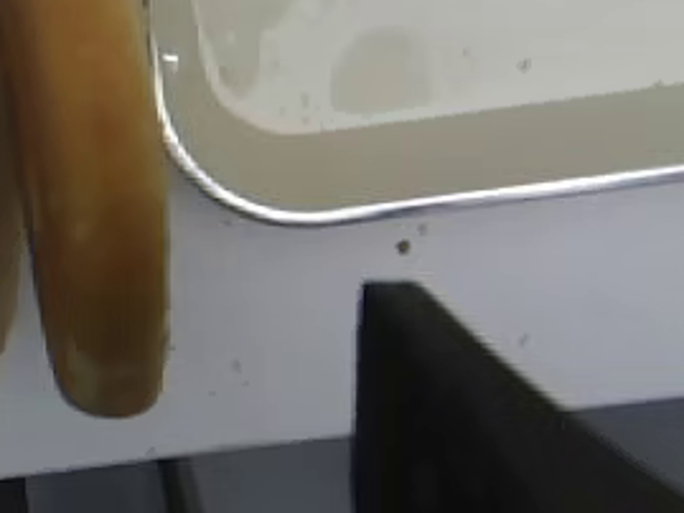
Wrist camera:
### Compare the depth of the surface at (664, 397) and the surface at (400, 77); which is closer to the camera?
surface at (400, 77)

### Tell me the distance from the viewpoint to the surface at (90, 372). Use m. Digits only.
0.171

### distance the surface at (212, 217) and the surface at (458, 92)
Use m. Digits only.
0.056

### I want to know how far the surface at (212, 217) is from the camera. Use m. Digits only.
0.259

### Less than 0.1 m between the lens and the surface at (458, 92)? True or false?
False

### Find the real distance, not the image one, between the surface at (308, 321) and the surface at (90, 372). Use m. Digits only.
0.105

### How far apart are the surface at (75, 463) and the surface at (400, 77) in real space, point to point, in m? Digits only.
0.110

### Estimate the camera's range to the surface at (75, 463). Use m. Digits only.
0.277

